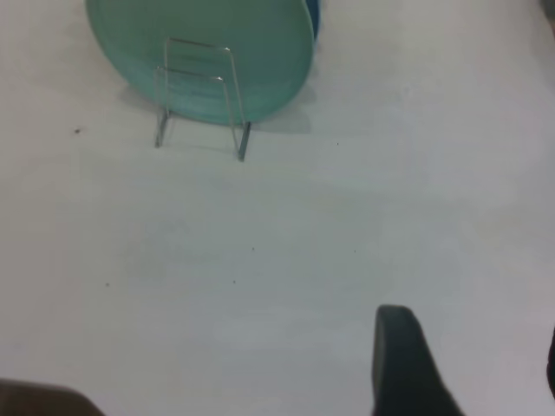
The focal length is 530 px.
**Question:** closer one? the spot at pixel (78, 41) / the spot at pixel (17, 149)
(A) the spot at pixel (78, 41)
(B) the spot at pixel (17, 149)
**Answer:** B

**Question:** What's the depth of the spot at pixel (270, 159) in this frame?
(A) 28.7 centimetres
(B) 52.4 centimetres
**Answer:** B

**Question:** The spot at pixel (530, 23): more than 80 centimetres from the lens or not?
(A) No
(B) Yes
**Answer:** A

**Question:** The spot at pixel (467, 303) and the spot at pixel (177, 96): which one is nearer to the camera?
(A) the spot at pixel (177, 96)
(B) the spot at pixel (467, 303)
**Answer:** B

**Question:** I want to know how far the spot at pixel (78, 41) is from the spot at pixel (530, 23).
(A) 254.8 centimetres
(B) 53.4 centimetres
(C) 24.5 centimetres
(D) 116.7 centimetres
**Answer:** B

